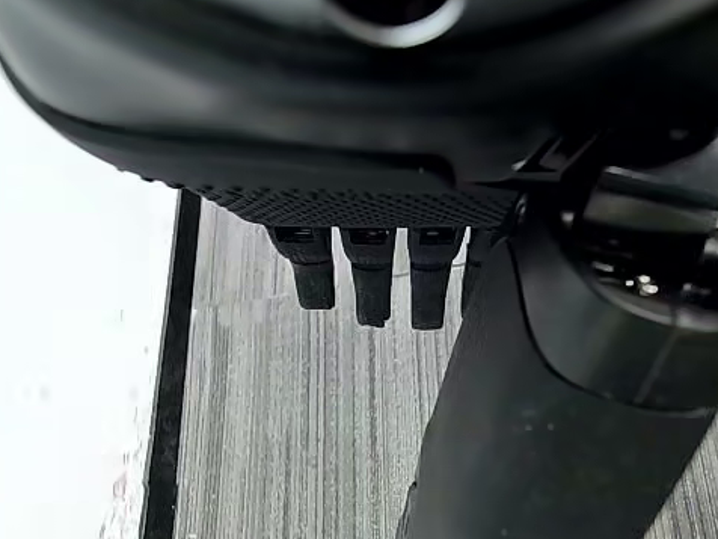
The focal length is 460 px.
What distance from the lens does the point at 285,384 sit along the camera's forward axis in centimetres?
53.9

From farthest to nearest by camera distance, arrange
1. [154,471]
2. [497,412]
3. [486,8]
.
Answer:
1. [154,471]
2. [497,412]
3. [486,8]

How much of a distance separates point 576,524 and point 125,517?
0.575m

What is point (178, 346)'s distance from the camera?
0.601 meters

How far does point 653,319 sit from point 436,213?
3.9 centimetres

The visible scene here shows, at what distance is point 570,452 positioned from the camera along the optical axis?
62mm

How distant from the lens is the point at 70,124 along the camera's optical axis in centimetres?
6.7

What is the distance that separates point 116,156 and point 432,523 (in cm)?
8.1

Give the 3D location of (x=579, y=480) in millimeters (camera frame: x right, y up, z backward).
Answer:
(33, -32, -64)

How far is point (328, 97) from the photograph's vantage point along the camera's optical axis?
0.056m

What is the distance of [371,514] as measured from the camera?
453mm

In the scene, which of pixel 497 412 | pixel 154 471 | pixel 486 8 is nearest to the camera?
pixel 486 8

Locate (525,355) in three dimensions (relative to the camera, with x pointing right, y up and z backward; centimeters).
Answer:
(2.3, -1.2, -6.2)

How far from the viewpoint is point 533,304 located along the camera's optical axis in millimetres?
59

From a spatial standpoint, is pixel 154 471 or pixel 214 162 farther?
pixel 154 471

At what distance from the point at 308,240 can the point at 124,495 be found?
52.6 cm

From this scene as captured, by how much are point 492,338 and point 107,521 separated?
1.873ft

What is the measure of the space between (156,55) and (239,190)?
25 millimetres

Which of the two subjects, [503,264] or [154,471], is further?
[154,471]

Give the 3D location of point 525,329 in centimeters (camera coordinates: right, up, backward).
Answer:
(2.3, -0.8, -6.1)

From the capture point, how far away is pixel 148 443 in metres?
0.555

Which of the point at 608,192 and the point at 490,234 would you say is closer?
the point at 608,192

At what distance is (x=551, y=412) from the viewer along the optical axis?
6.1 centimetres
